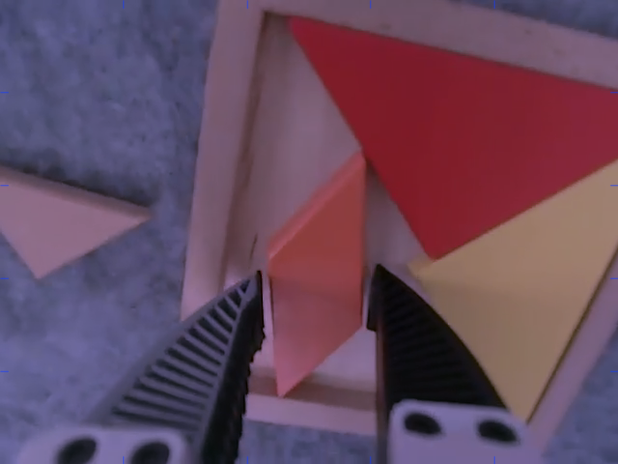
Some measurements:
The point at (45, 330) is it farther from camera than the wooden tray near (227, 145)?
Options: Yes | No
Yes
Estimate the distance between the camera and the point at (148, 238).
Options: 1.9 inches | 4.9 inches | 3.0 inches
4.9 inches
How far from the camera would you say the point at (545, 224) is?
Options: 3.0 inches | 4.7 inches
4.7 inches
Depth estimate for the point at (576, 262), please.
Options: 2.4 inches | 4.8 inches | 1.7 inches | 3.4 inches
4.8 inches
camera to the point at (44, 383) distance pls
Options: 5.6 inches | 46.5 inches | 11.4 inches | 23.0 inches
5.6 inches
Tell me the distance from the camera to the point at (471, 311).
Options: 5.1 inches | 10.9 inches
5.1 inches
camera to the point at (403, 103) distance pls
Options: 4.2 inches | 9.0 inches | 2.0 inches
4.2 inches
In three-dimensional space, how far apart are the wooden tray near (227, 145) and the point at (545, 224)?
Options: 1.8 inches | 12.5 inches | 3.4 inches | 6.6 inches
3.4 inches
